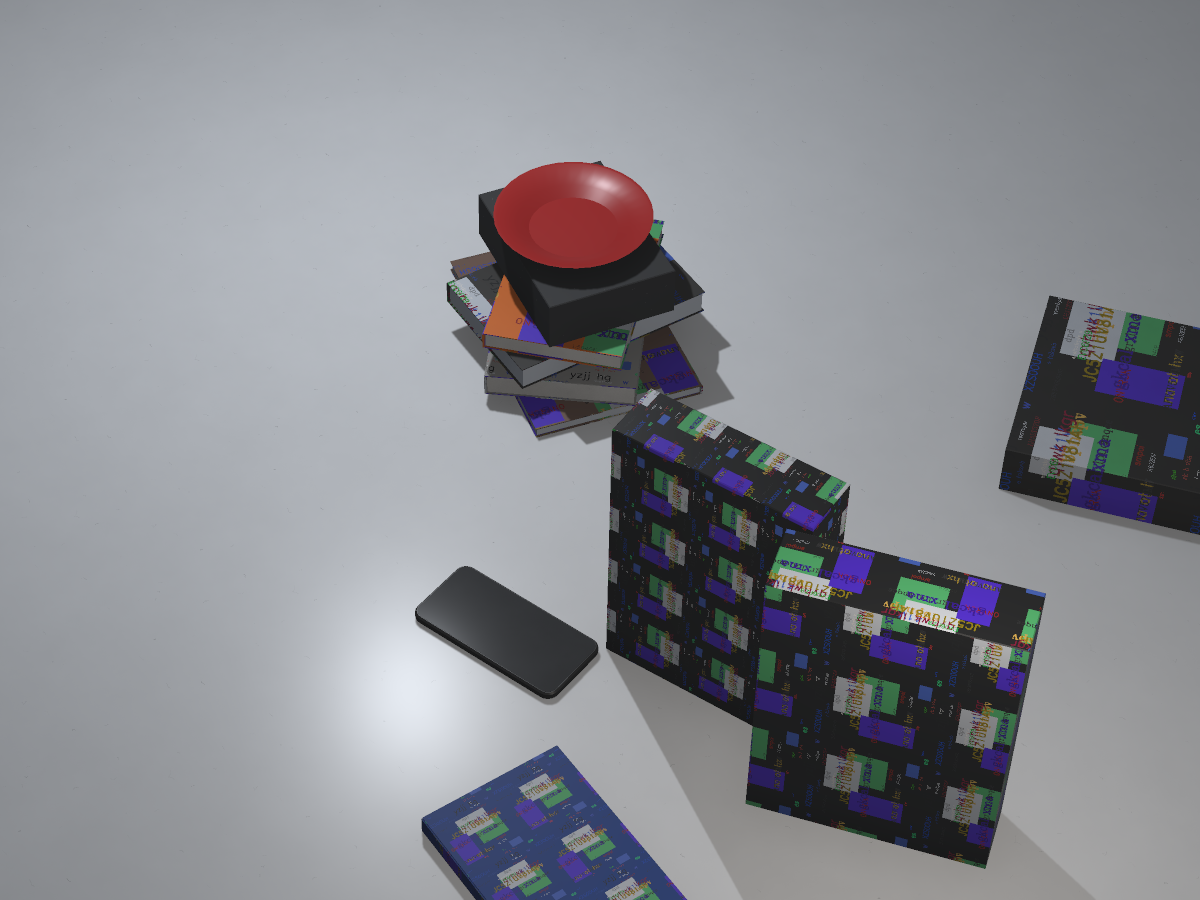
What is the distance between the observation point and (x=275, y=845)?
213.6cm

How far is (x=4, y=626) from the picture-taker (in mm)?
2285

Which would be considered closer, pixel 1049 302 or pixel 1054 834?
pixel 1054 834

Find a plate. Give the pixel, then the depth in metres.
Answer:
(573, 215), 2.460 metres

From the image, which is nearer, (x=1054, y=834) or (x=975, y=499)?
(x=1054, y=834)

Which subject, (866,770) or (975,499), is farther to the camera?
(975,499)

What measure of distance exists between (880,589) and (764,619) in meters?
0.090

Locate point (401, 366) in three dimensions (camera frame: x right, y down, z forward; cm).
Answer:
(-18.2, -7.7, 250.5)

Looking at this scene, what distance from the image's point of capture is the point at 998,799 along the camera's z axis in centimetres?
206.4

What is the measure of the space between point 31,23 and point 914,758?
1.331 metres

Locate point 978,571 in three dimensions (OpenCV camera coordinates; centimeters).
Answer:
(32.5, 10.4, 234.4)

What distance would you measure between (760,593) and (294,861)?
41.9 centimetres

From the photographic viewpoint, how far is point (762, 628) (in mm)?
2012

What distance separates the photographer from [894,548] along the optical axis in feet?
7.744

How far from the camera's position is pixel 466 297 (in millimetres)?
2487

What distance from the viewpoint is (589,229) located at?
8.029 ft

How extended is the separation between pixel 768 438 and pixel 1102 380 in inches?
11.89

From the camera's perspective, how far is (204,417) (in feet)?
8.060
